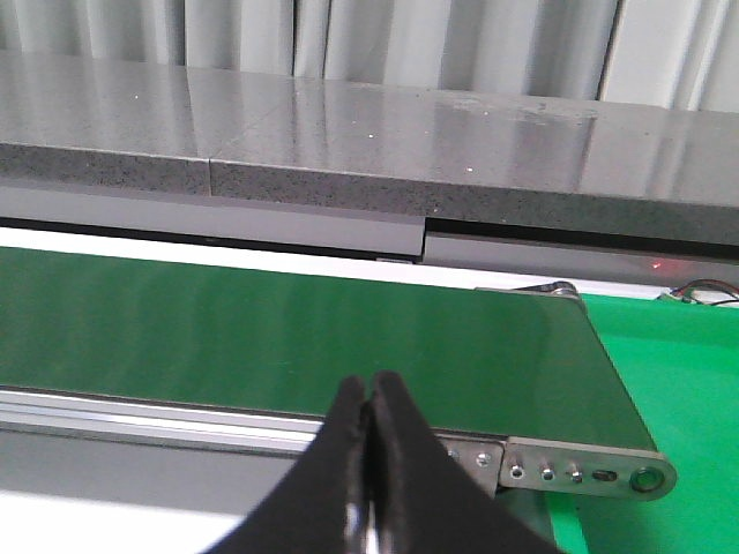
**Pixel (195, 486) closer than pixel (534, 276)?**
Yes.

**Could you work out the distance between pixel (202, 37) and pixel (261, 323)?**
35.2 in.

**How far does pixel (301, 372) lie from the point of view of this shot?**
12.3 in.

**closer one? pixel (314, 51) / pixel (261, 323)**
Pixel (261, 323).

